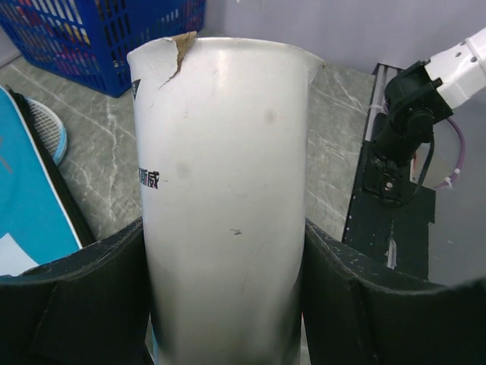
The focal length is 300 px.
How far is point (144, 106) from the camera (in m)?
0.090
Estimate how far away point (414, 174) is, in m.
0.498
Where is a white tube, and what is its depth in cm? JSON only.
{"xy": [222, 121], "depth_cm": 8.2}
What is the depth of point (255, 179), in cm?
8.7
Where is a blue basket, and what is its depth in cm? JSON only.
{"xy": [77, 39], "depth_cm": 46.4}
